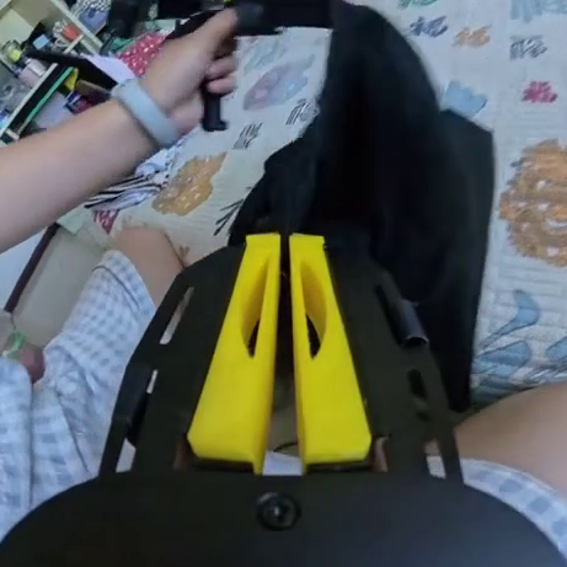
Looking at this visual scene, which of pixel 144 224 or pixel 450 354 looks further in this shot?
pixel 144 224

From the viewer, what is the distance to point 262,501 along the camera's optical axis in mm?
50

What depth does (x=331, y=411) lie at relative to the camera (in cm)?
6.7

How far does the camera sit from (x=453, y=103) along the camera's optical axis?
1.192 feet

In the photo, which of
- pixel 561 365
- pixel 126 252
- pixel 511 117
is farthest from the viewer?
pixel 126 252

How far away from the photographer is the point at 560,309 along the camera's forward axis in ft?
0.74

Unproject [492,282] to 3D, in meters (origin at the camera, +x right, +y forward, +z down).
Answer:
(0.182, 0.270, 0.002)

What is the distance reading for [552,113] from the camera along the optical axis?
283mm

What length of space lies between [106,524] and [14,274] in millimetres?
3355

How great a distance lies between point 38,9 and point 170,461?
290.9cm

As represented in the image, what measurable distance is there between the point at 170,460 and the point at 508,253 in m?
0.31

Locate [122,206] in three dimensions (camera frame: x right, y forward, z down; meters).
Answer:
(-0.377, 0.740, -0.175)

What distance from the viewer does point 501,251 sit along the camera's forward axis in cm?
27.4

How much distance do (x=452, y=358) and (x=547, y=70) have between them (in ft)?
1.22

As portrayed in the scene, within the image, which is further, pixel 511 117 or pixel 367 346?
pixel 511 117

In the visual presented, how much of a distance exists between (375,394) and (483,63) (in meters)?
0.50

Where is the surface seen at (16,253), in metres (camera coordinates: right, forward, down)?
(-2.280, 2.435, -0.197)

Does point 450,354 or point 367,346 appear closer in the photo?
point 367,346

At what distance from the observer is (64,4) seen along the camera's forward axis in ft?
5.06

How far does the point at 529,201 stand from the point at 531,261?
2.53 inches

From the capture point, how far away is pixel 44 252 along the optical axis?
272.1 cm

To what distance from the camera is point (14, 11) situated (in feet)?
5.06

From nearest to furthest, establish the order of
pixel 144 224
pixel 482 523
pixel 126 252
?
pixel 482 523 < pixel 126 252 < pixel 144 224
